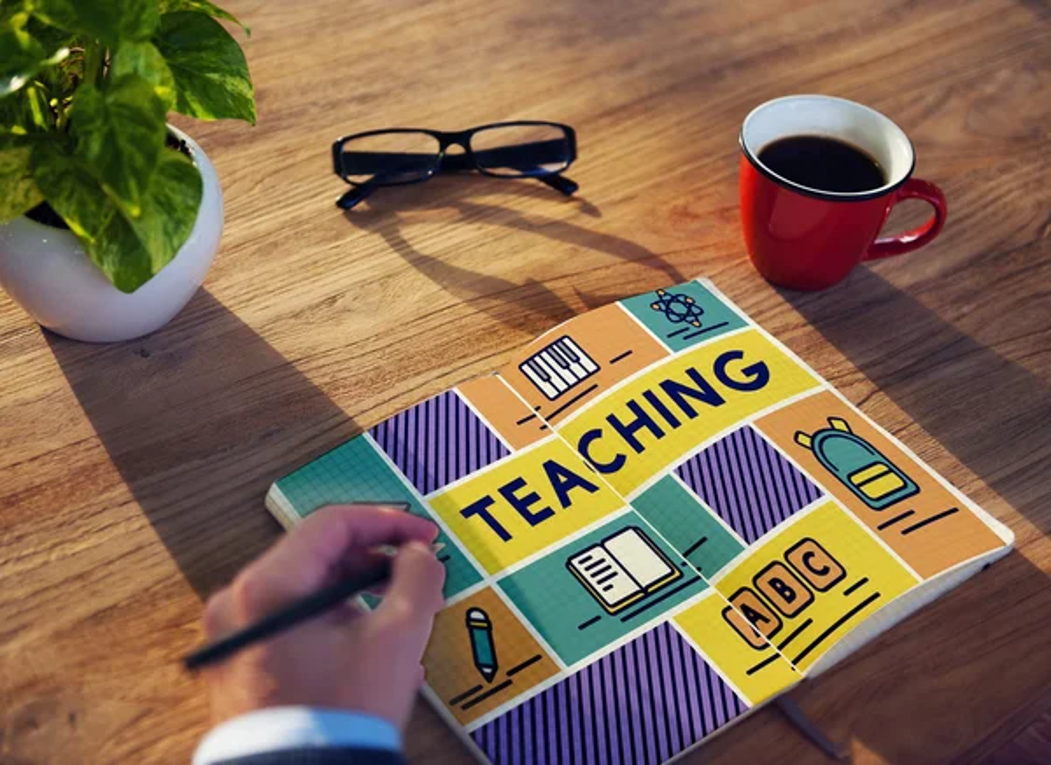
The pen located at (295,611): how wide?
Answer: 0.009 meters
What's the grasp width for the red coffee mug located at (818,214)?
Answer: 0.108 meters
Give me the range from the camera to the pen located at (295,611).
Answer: 0.722 meters
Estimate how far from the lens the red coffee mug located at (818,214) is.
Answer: 0.916 meters
